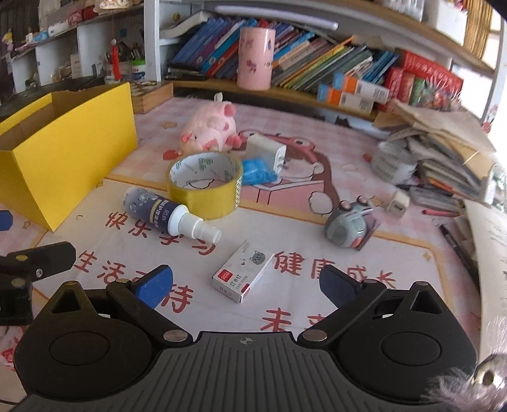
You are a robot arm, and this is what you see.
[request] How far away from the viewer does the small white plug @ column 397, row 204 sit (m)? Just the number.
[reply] 0.272
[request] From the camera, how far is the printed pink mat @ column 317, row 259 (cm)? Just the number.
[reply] 22.6
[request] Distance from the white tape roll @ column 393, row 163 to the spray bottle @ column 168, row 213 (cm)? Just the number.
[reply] 34.3
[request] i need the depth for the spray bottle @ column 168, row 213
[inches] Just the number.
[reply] 8.5
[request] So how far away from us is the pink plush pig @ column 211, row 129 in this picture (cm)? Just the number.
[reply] 30.4
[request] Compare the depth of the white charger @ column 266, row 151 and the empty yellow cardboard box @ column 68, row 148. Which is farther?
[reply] white charger
